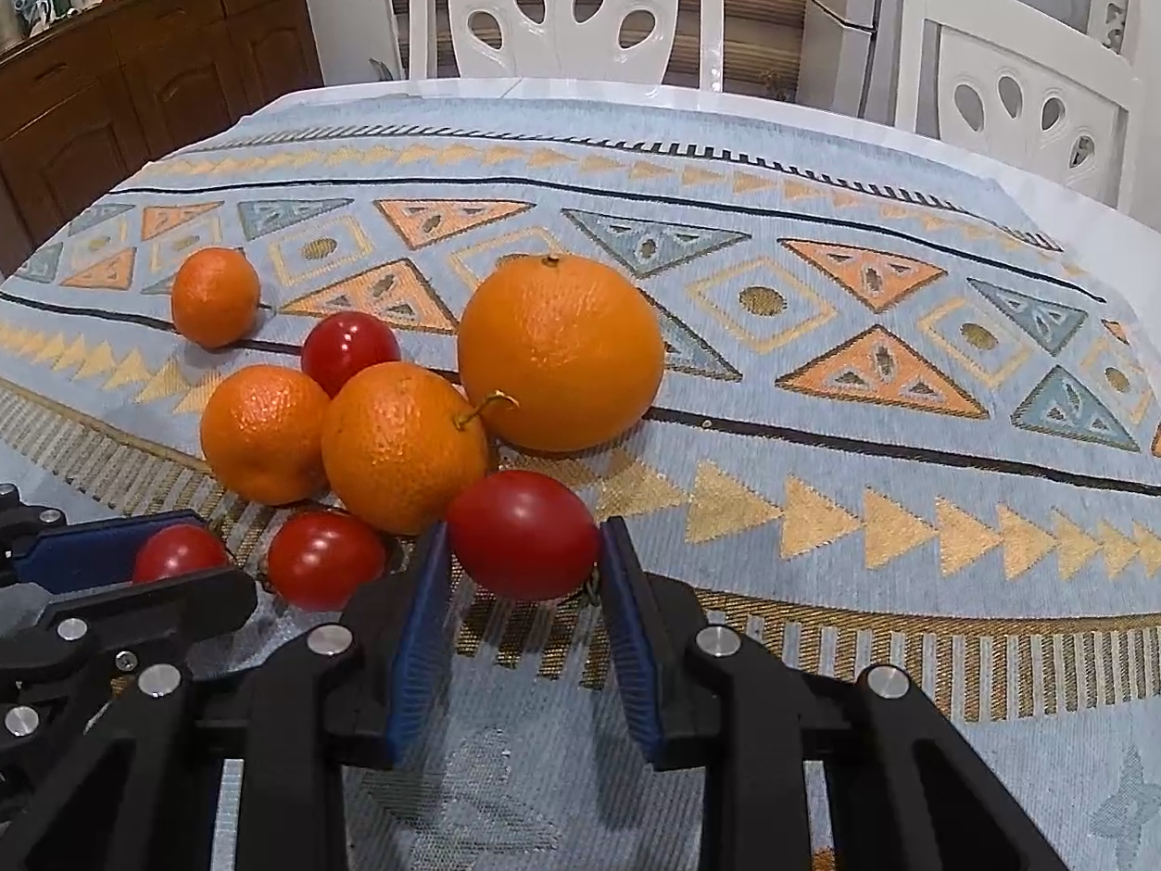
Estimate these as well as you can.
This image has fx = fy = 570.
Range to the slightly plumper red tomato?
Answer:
~11.1 centimetres.
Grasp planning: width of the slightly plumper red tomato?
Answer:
~2.8 centimetres.
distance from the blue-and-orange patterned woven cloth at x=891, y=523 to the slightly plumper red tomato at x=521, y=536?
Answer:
~11.3 centimetres.
